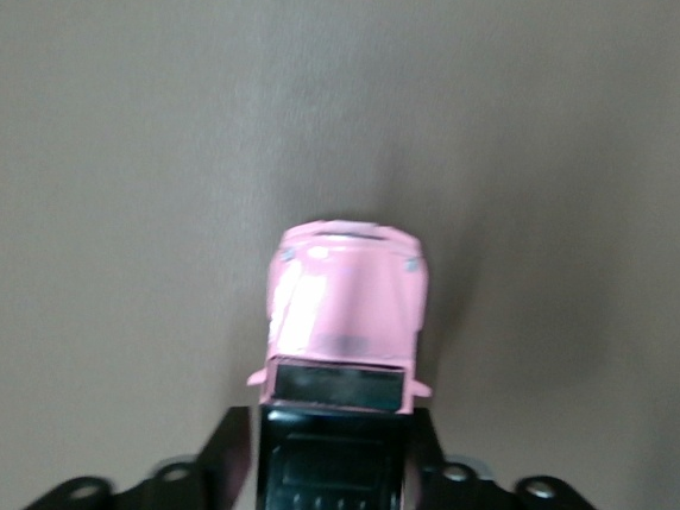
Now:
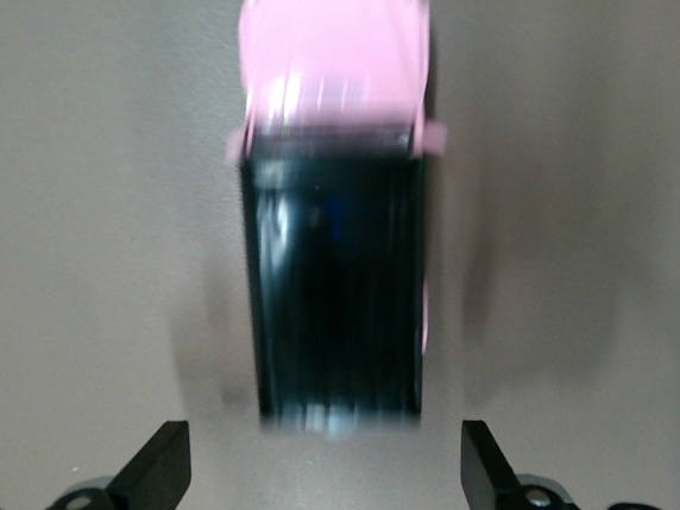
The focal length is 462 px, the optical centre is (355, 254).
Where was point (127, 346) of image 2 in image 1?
[147, 460]
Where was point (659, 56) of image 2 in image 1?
[655, 336]
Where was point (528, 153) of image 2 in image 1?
[535, 385]
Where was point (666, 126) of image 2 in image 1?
[651, 391]
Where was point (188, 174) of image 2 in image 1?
[247, 331]
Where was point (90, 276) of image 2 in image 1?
[134, 393]
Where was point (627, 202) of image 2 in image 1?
[607, 443]
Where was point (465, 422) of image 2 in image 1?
on the gripper
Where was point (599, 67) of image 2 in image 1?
[607, 332]
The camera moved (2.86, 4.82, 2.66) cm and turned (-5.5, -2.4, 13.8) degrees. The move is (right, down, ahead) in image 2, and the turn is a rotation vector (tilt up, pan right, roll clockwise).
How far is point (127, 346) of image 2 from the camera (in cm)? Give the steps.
In image 1: (147, 460)
Lens distortion: small
With the camera's turn undone = (147, 460) rotated by (5.5, 2.4, -13.8) degrees = (224, 445)
Shift in y = 445 - 346 = 99 px
Pixels from centre = 445 - 254 = 191 px
Depth = (focal length * move down - pixels from centre * move ahead) / shift = (462 * 4.82 - 191 * 2.66) / 99 = (2226.84 - 508.06) / 99 = 1718.78 / 99 = 17.4 cm
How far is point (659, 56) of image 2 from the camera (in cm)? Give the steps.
In image 1: (655, 336)
Lens distortion: small
With the camera's turn undone = (655, 336) rotated by (5.5, 2.4, -13.8) degrees = (688, 215)
Shift in y = 215 - 56 = 159 px
Pixels from centre = 215 - 254 = -39 px
Depth = (focal length * move down - pixels from centre * move ahead) / shift = (462 * 4.82 - (-39) * 2.66) / 159 = (2226.84 - (-103.74)) / 159 = 2330.58 / 159 = 14.7 cm
